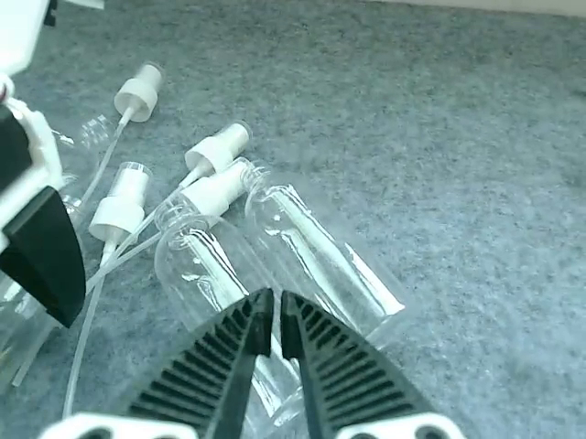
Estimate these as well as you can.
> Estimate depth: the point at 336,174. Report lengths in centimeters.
about 25.3 centimeters
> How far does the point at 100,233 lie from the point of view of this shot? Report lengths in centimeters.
about 20.2 centimeters
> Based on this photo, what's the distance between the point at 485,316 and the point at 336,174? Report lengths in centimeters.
about 11.4 centimeters
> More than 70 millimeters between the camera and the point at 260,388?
yes
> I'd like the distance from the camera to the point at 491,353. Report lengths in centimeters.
about 19.0 centimeters
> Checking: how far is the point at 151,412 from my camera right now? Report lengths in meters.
about 0.078 meters
